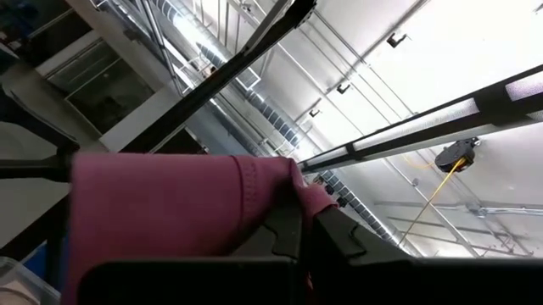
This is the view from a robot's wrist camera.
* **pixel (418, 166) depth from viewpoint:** 3.36 m.
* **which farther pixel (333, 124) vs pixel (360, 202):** Pixel (360, 202).
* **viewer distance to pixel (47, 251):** 0.57 m.
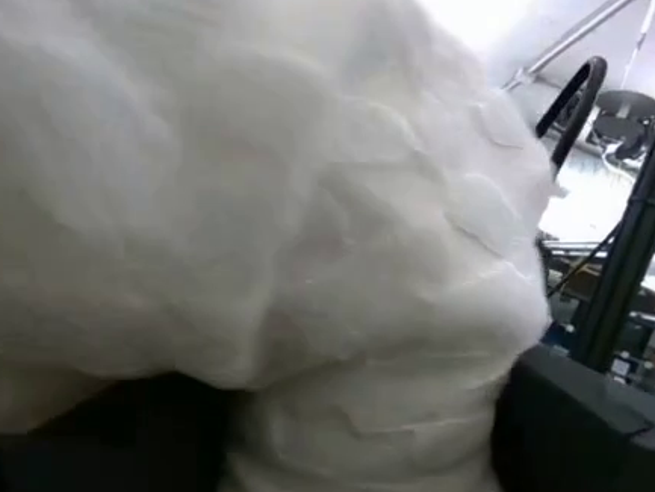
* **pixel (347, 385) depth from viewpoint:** 0.07 m.
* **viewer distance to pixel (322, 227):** 0.07 m.
